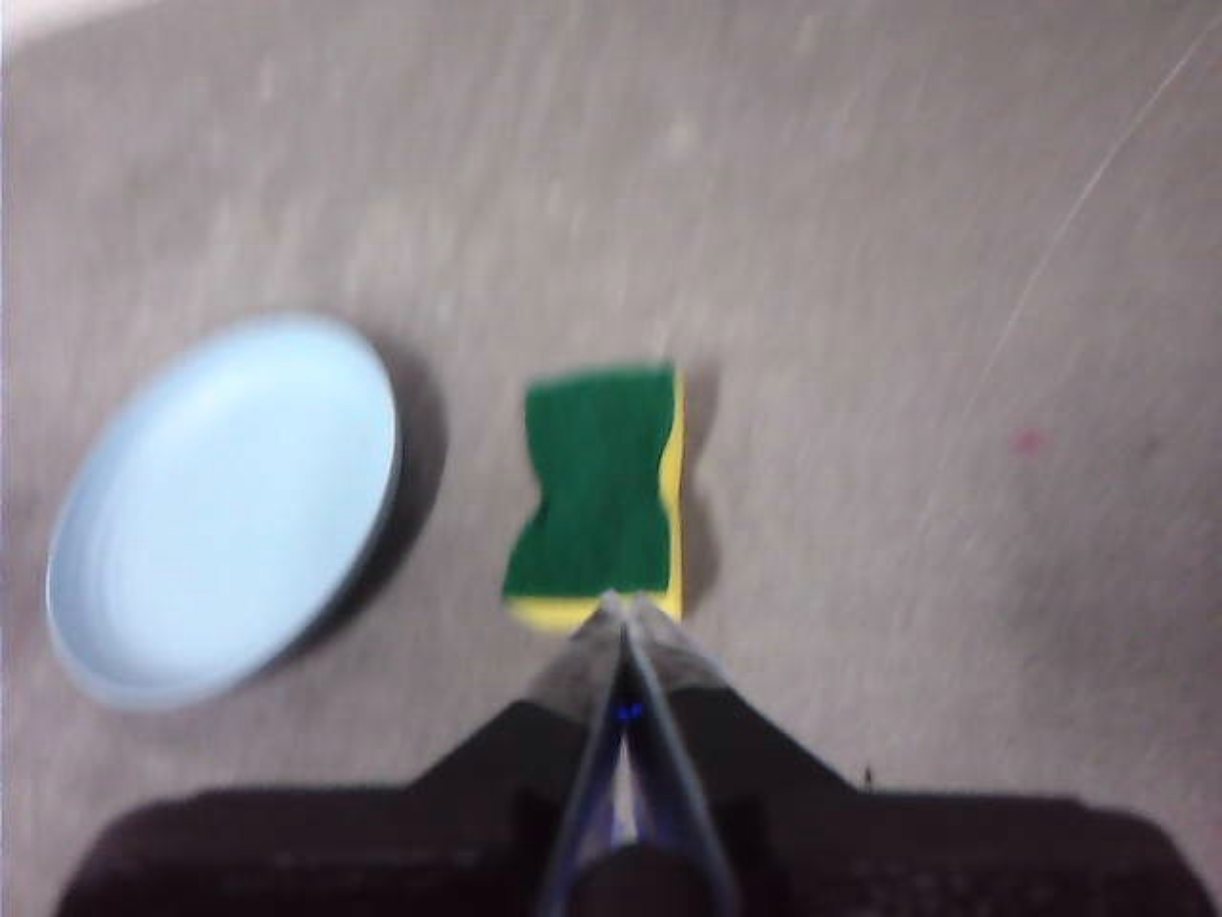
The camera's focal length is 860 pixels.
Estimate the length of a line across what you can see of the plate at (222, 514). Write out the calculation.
Physical span ≈ 19.3 cm
Edge pixels: (59, 658), (382, 365)
Span in pixels = √((382 - 59)² + (658 - 365)²) = 436 px
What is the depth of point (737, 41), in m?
0.46
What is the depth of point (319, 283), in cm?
49.1
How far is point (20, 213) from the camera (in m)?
0.66
